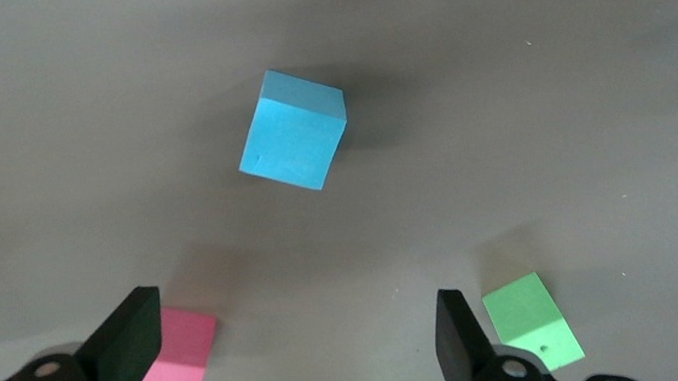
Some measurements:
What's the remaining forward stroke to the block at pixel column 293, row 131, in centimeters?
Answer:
Around 16.0cm forward.
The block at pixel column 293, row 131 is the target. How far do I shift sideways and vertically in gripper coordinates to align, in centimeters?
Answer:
In the gripper's frame, pointing the fingers straight at the block at pixel column 293, row 131 calls for a shift of 1.5cm to the left and 4.2cm up.
